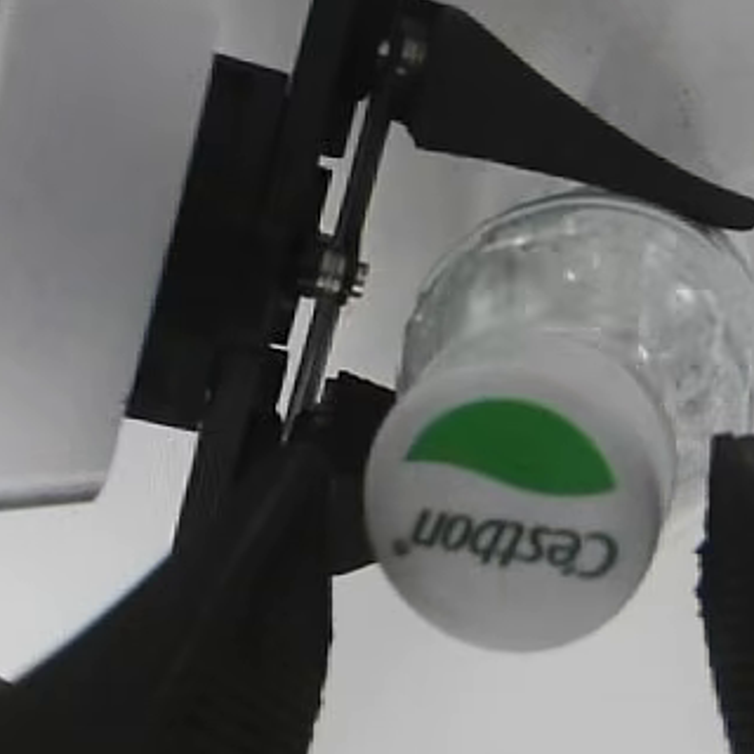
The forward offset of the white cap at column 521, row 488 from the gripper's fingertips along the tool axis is 0.6 centimeters.
